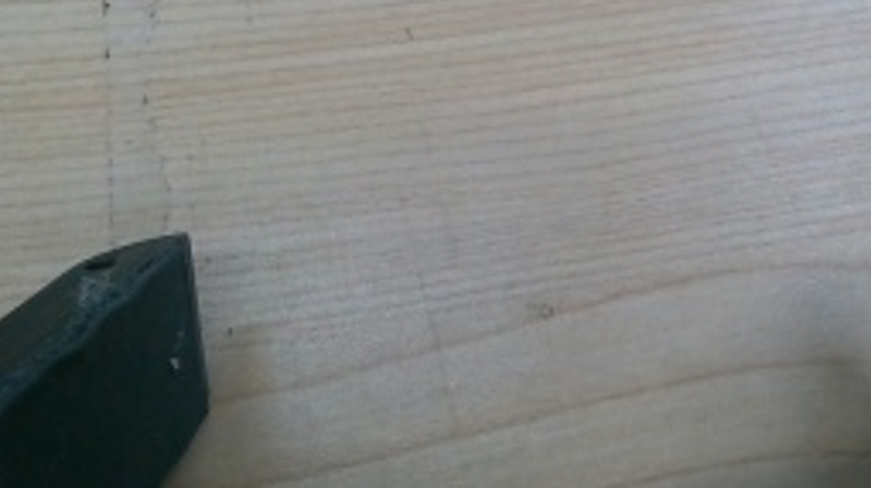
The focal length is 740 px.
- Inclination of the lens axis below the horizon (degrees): 65
